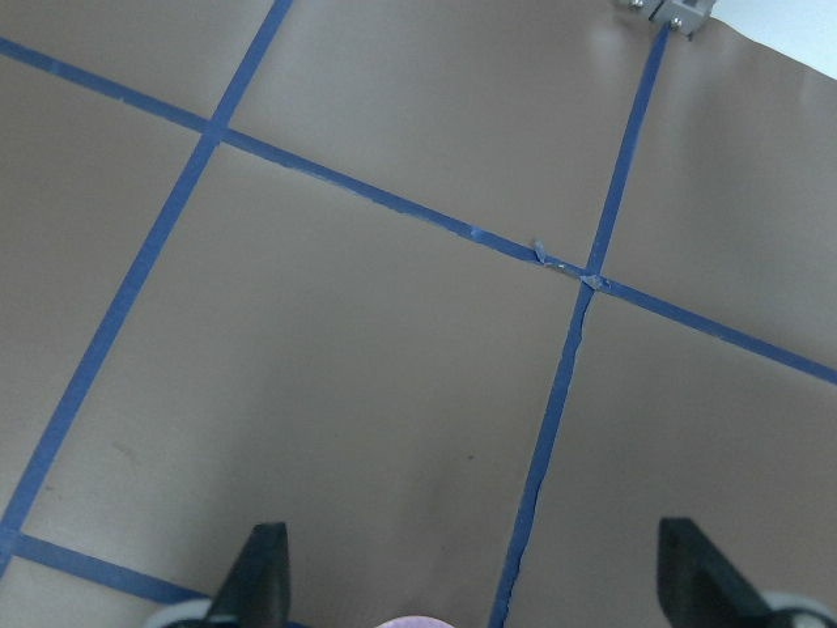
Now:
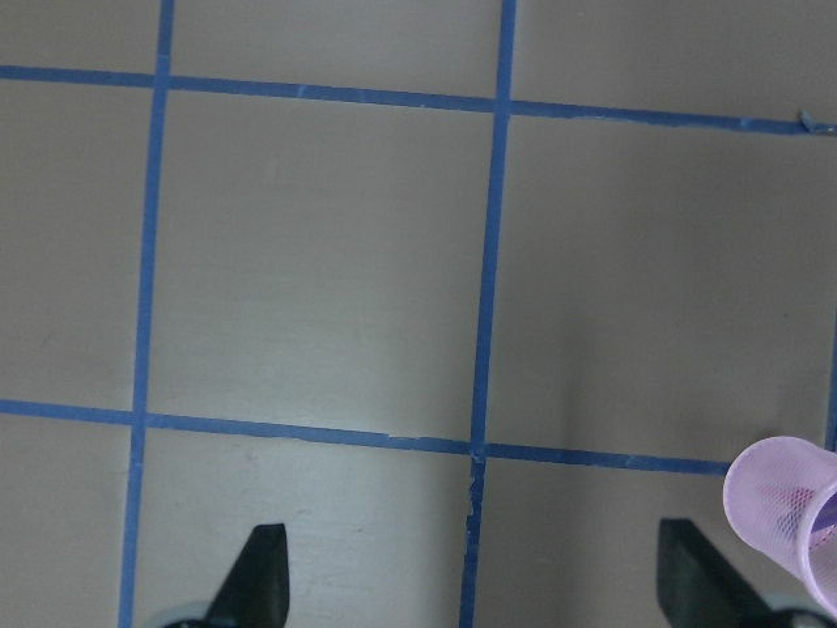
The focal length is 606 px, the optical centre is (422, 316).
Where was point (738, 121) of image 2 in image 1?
[468, 228]
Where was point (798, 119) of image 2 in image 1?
[531, 246]
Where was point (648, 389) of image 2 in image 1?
[275, 507]
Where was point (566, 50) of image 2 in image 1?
[306, 100]
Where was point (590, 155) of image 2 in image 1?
[296, 210]
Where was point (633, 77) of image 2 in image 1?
[369, 150]
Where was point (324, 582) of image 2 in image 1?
out of view
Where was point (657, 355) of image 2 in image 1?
[301, 465]
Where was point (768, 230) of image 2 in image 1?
[472, 352]
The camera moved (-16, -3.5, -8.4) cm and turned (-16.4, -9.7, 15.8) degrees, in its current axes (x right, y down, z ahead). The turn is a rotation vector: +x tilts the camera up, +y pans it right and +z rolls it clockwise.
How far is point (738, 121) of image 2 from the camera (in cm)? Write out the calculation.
Same point in image 1: (468, 228)
Lens distortion: small
With the camera's turn undone = (468, 228) rotated by (16.4, 9.7, -15.8) degrees = (527, 9)
Shift in x = 527 - 738 = -211 px
Pixels from centre = 527 - 422 = 105 px
Depth = (focal length * move right - pixels from centre * move ahead) / shift = (606 * (-16) - 105 * (-8.4)) / (-211) = (-9696 - (-882)) / (-211) = -8814 / (-211) = 41.8 cm
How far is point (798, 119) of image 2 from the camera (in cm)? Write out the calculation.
Same point in image 1: (531, 246)
Lens distortion: small
With the camera's turn undone = (531, 246) rotated by (16.4, 9.7, -15.8) degrees = (603, 6)
Shift in x = 603 - 798 = -195 px
Pixels from centre = 603 - 422 = 181 px
Depth = (focal length * move right - pixels from centre * move ahead) / shift = (606 * (-16) - 181 * (-8.4)) / (-195) = (-9696 - (-1520.4)) / (-195) = -8175.6 / (-195) = 41.9 cm
